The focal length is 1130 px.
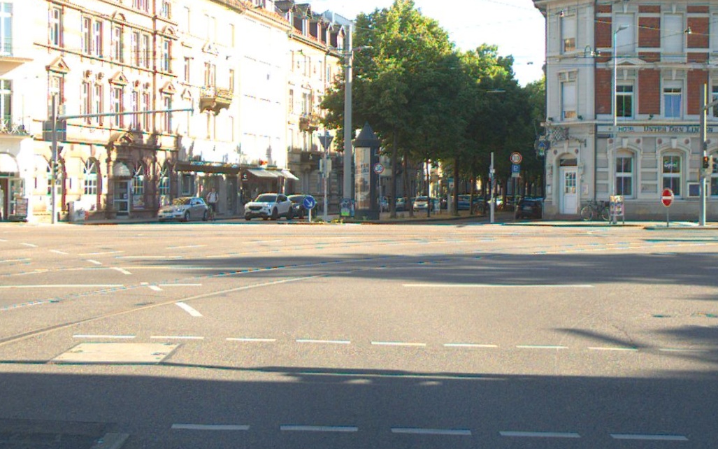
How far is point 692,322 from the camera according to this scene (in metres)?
12.9

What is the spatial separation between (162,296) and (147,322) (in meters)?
2.71

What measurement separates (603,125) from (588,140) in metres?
1.06

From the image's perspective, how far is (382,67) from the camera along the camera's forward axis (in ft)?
220

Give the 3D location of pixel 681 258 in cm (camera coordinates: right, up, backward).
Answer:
(659, -65, -2309)

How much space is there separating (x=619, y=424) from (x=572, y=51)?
174 ft

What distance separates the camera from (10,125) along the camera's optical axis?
190ft

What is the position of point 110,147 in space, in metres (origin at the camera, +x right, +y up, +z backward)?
(-14.84, 4.38, -67.21)

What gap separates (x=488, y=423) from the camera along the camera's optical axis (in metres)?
7.36

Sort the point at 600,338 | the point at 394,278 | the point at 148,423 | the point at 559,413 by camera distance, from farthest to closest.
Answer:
the point at 394,278 → the point at 600,338 → the point at 559,413 → the point at 148,423

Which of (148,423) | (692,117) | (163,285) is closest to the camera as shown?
(148,423)

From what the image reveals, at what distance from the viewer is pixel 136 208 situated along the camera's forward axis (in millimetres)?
71390

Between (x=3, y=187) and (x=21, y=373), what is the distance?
178ft

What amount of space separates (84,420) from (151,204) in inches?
2621

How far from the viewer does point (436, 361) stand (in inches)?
379

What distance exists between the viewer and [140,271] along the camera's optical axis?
18.5 meters

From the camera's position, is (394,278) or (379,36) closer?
(394,278)

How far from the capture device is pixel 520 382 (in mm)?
8872

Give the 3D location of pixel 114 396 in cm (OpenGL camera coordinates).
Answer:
(-170, -113, -789)

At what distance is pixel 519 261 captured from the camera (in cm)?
2166

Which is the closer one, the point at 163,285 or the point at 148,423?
the point at 148,423

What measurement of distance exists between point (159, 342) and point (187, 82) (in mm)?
69076

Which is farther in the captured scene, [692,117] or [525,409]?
[692,117]
